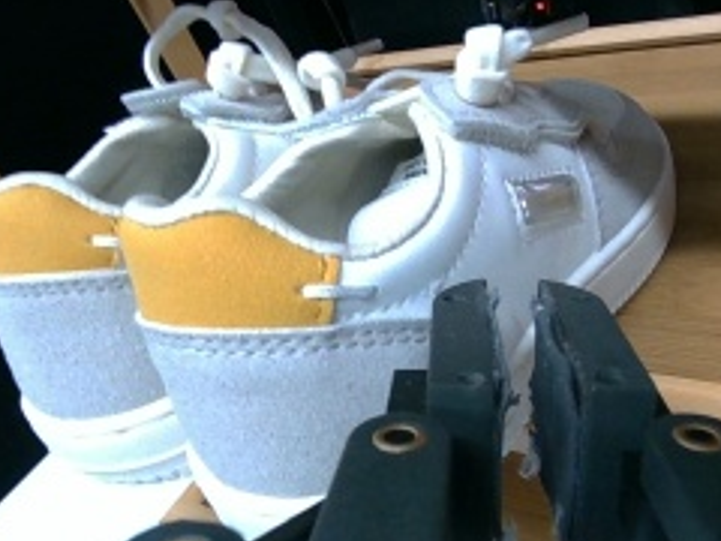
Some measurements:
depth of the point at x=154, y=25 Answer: Approximately 0.386 m.
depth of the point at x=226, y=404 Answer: Approximately 0.118 m.
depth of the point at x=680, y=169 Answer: Approximately 0.193 m.
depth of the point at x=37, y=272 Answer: Approximately 0.155 m.
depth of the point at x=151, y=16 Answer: Approximately 0.384 m.
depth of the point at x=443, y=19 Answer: Approximately 1.624 m.
